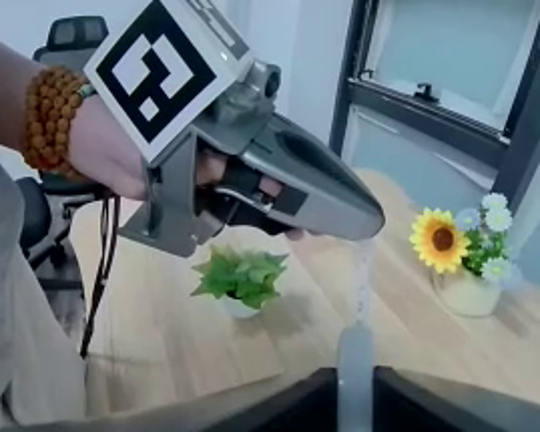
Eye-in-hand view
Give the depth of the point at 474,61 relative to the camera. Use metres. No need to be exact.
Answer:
Approx. 0.78 m
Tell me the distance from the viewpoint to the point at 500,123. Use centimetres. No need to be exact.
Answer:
Approx. 73 cm
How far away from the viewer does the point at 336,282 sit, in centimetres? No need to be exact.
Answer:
Approx. 47 cm
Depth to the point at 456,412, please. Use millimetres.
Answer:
Approx. 59 mm
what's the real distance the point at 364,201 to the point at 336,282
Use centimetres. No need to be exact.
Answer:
Approx. 31 cm
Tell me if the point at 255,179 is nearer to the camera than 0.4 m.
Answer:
Yes
